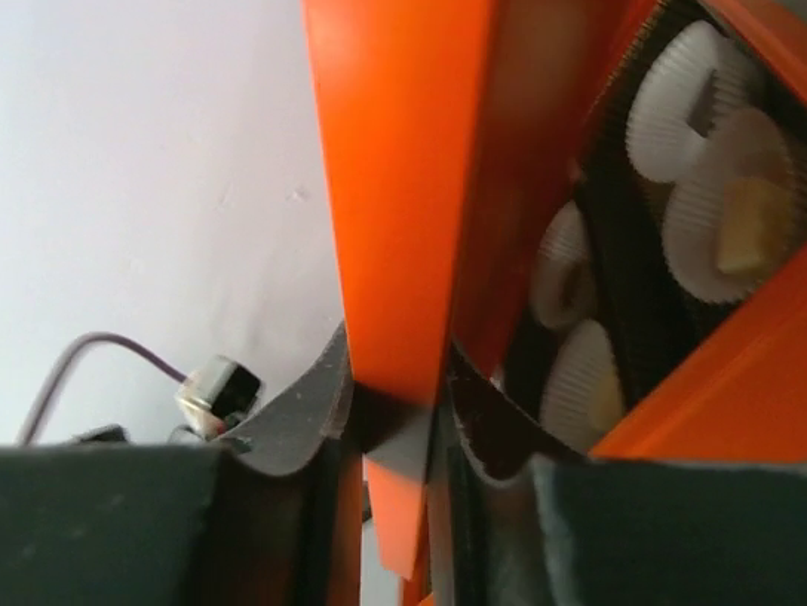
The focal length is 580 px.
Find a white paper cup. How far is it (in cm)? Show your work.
Position in the image: (749, 146)
Opposite edges: (682, 287), (796, 141)
Apparent span = sqrt((796 - 682)^2 + (287 - 141)^2) = 185 px
Real span: about 6.5 cm
Distance from the camera = focal length * real span / apparent span = 580 * 6.5 / 185 = 20.4 cm
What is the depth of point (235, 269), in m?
0.511
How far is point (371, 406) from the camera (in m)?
0.114
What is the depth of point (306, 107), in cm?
49.7
